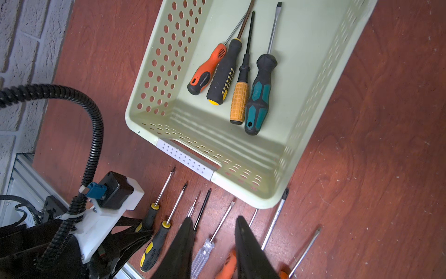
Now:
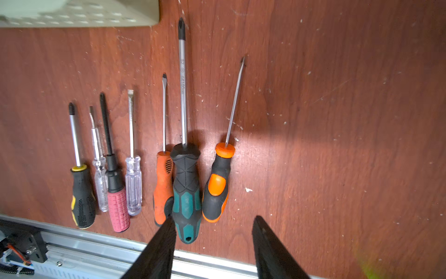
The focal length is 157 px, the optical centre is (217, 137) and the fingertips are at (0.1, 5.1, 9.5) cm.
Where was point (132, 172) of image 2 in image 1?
[204, 254]
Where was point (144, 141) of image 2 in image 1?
[223, 234]
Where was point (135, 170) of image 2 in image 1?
[207, 252]
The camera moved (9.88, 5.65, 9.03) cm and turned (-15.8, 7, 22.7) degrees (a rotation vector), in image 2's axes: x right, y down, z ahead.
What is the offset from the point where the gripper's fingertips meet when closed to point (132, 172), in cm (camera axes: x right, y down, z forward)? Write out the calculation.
Same point in image 1: (204, 254)
Lens distortion: small
Corrected for the turn = (204, 254) rotated by (15.8, -7, -22.7) degrees = (220, 198)
Parallax in x = 220 - 132 = 88 px
Pixels from centre = 220 - 217 = 3 px
Depth = (focal length * move right - pixels from centre * move ahead) / parallax = (157 * 9.88 - 3 * 9.03) / 88 = (1551.16 - 27.09) / 88 = 1524.07 / 88 = 17.3 cm
Right of the camera: about -9.4 cm
Down from the camera: about 3.6 cm
From the fingertips = (right, down, depth) - fingertips = (-9.4, 3.6, 17.3) - (0.1, 5.1, 9.5) = (-9.5, -1.5, 7.8) cm
Would closing now pinch that exact spot? no
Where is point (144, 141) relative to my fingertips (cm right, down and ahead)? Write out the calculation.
Same point in image 1: (223, 234)
Lens distortion: small
Corrected for the turn = (223, 234) rotated by (15.8, -7, -22.7) degrees = (229, 177)
Parallax in x = 229 - 144 = 85 px
Pixels from centre = 229 - 217 = 12 px
Depth = (focal length * move right - pixels from centre * move ahead) / parallax = (157 * 9.88 - 12 * 9.03) / 85 = (1551.16 - 108.36) / 85 = 1442.8 / 85 = 17.0 cm
Right of the camera = (x - centre x) * depth / focal length = (144 - 217) * 17.0 / 157 = -7.9 cm
Down from the camera = (y - centre y) * depth / focal length = (141 - 137) * 17.0 / 157 = 0.4 cm
From the fingertips = (right, down, depth) - fingertips = (-7.9, 0.4, 17.0) - (0.1, 5.1, 9.5) = (-8.0, -4.7, 7.5) cm
Would closing now pinch that exact spot? no
